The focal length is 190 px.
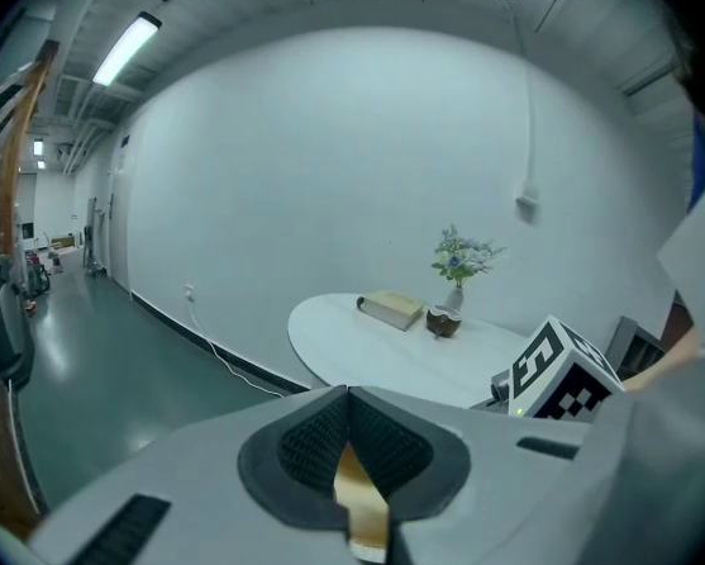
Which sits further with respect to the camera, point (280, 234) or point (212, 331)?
point (212, 331)

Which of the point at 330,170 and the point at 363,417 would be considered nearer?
the point at 363,417

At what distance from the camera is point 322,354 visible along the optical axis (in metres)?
0.317

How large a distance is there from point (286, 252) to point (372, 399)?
870mm

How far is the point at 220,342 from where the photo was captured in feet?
3.490

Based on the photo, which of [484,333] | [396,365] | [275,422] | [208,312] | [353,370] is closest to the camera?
[275,422]

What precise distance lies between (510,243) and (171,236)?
6.406 ft

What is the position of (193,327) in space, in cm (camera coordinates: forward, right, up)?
(109.5, -114.3, -30.9)

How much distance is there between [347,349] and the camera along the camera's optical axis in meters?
0.351

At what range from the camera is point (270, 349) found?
99.1 cm

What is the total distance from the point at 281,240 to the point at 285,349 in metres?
0.578

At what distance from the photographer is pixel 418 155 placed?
0.696 m

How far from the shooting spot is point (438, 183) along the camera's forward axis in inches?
27.65

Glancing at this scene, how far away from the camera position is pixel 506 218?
0.669 meters

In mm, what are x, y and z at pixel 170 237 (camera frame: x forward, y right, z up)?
(1009, -1267, 339)

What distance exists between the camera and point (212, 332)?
1.063m

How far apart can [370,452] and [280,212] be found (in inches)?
36.94

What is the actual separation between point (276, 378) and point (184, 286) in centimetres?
89.7

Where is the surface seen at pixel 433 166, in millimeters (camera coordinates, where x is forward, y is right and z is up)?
(694, 331, 475)

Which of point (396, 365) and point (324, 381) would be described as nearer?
point (324, 381)

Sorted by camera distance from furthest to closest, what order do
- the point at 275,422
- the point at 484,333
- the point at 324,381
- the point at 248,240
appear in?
the point at 248,240 > the point at 484,333 > the point at 324,381 > the point at 275,422

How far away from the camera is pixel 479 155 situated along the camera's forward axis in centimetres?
64.5
